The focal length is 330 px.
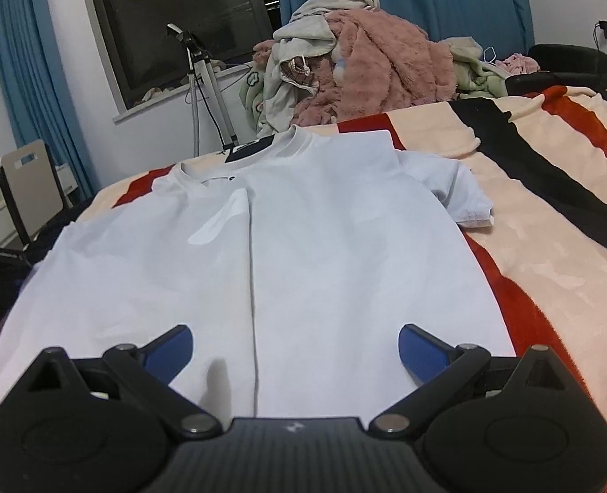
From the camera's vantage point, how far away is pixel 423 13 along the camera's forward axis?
1266 millimetres

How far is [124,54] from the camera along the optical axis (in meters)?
1.420

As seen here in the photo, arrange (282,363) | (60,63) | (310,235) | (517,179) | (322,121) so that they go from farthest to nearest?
(60,63), (322,121), (517,179), (310,235), (282,363)

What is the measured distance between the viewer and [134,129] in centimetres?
155.8

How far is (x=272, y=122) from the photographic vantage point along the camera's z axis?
116.4 cm

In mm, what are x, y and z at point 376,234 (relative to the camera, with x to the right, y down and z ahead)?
(54, -9, 242)

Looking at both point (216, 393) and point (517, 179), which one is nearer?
point (216, 393)

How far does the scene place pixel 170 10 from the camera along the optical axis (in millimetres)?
1336

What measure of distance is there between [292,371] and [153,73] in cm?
187.4

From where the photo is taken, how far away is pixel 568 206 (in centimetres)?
25.2

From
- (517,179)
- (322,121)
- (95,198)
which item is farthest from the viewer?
(322,121)

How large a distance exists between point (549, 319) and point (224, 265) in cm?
23.9

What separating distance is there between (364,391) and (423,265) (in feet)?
0.292

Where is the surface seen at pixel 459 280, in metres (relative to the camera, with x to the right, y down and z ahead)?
(0.094, 0.020, 0.181)

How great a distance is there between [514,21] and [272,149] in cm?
183.2

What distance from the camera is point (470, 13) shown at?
123.9 centimetres

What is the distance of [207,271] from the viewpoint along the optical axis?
0.848 feet

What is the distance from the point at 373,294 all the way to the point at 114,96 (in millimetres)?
1867

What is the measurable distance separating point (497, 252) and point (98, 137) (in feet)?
6.480

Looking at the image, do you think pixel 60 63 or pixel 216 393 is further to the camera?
pixel 60 63

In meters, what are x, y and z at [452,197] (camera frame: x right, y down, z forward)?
(0.139, -0.046, 0.284)

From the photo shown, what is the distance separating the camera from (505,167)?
345 millimetres

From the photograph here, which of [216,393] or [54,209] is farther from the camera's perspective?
[54,209]
